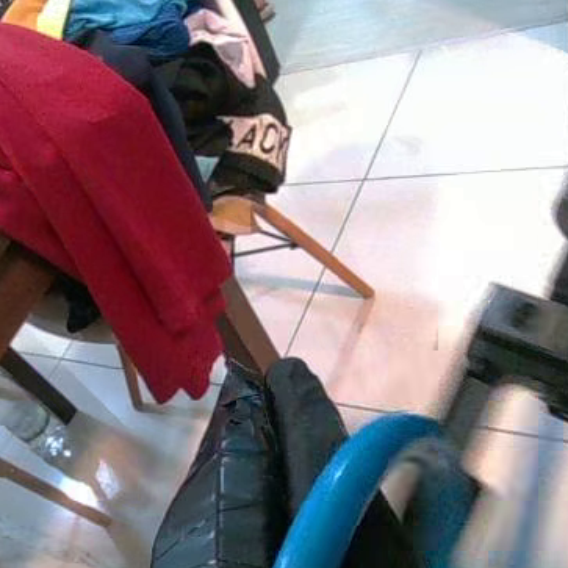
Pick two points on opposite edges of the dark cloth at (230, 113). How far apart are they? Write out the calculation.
Physical size ~ 18.5 cm
Edge pixels: (197, 46), (270, 192)
Size in pixels = sqrt((270 - 197)**2 + (192 - 46)**2) = 163 px
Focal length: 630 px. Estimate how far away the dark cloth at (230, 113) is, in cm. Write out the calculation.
Depth = focal length * physical size / size in pixels = 630 * 18.5 / 163 = 71.5 cm
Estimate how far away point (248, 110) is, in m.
0.745
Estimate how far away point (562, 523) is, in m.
0.745
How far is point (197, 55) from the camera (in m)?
0.721
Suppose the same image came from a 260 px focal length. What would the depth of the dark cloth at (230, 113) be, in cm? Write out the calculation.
Depth = focal length * physical size / size in pixels = 260 * 18.5 / 163 = 29.5 cm
